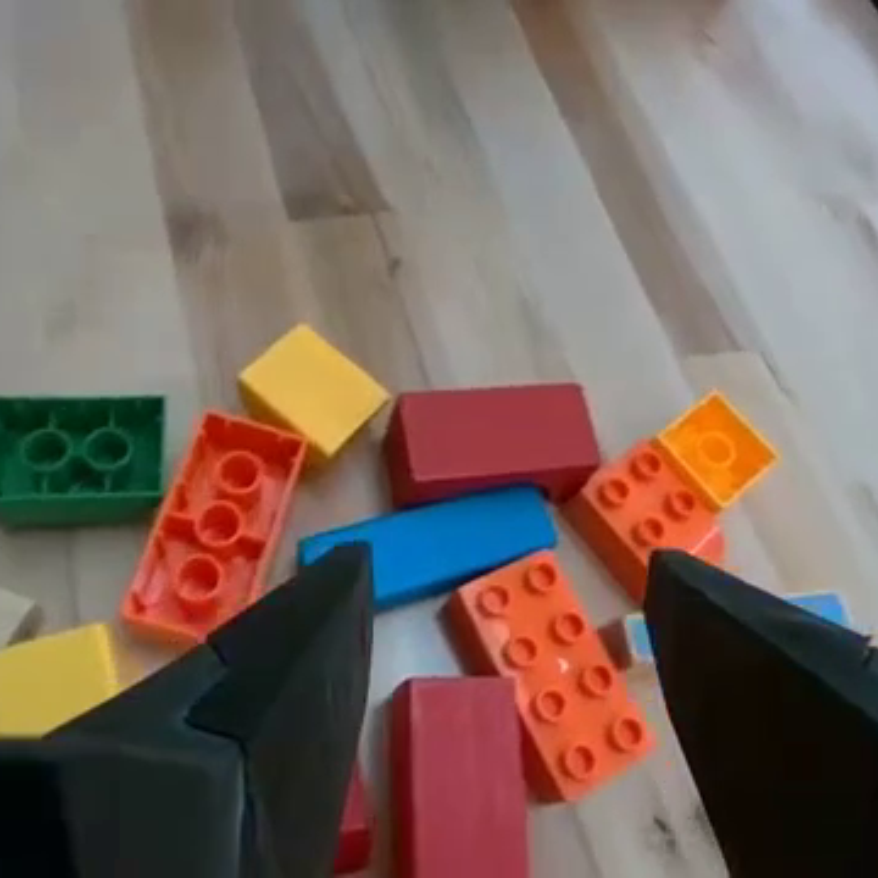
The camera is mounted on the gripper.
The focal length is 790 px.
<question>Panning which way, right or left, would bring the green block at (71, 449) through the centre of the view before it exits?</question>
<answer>left</answer>
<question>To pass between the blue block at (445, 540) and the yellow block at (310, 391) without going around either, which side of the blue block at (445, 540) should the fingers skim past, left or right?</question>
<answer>left</answer>
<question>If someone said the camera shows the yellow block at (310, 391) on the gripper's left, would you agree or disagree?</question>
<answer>agree</answer>
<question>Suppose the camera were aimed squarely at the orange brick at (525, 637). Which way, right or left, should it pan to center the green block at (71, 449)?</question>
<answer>left</answer>
